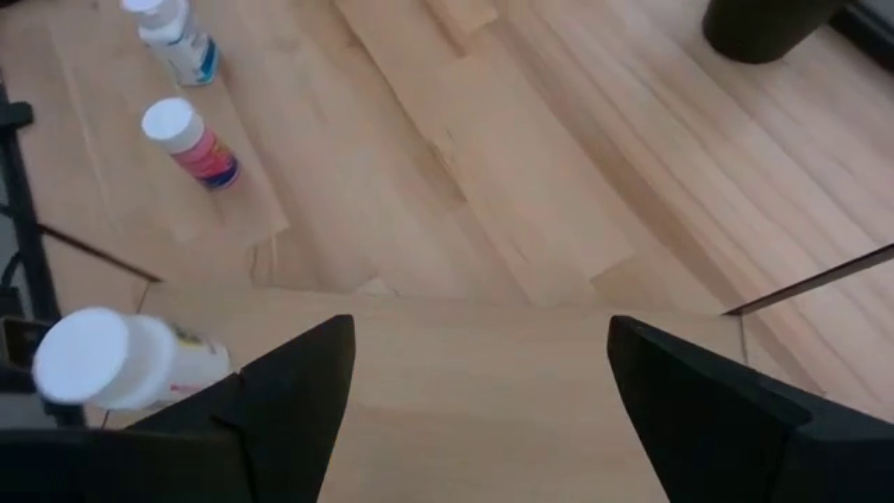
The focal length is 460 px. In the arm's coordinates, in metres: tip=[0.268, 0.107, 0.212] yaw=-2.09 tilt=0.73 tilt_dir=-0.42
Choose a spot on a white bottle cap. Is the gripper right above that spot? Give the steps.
White bottle cap: pixel (85, 344)
Spot straight below the gripper: (486, 391)
Gap right in the picture ≈ -0.185 m
Gap up in the picture ≈ 0.014 m
Picture right, in the arm's axes = (cos(yaw), sin(yaw)) = (cos(-2.09), sin(-2.09)) = (-0.496, -0.868)
Picture up, in the arm's axes = (-sin(yaw), cos(yaw)) = (0.868, -0.496)
Move = gap right × picture right + gap up × picture up = -0.185 × (-0.496, -0.868) + 0.014 × (0.868, -0.496) = (0.104, 0.154) m
Target = tip + move = (0.268, 0.107) + (0.104, 0.154) = (0.372, 0.261) m
Distance to move = √(0.104² + 0.154²) = 0.186 m
Lined up (within 0.02 m)? 0.186 ≥ 0.02, so no
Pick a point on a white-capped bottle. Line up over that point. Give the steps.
White-capped bottle: pixel (182, 44)
Spot straight below the gripper: (486, 391)
Gap right in the picture ≈ -0.258 m
Gap up in the picture ≈ 0.295 m
Picture right, in the arm's axes = (cos(yaw), sin(yaw)) = (cos(-2.09), sin(-2.09)) = (-0.496, -0.868)
Picture up, in the arm's axes = (-sin(yaw), cos(yaw)) = (0.868, -0.496)
Move = gap right × picture right + gap up × picture up = -0.258 × (-0.496, -0.868) + 0.295 × (0.868, -0.496) = (0.384, 0.078) m
Target = tip + move = (0.268, 0.107) + (0.384, 0.078) = (0.652, 0.185) m
Distance to move = √(0.384² + 0.078²) = 0.392 m
Lined up before moving (within 0.02 m)? 0.392 ≥ 0.02, so no
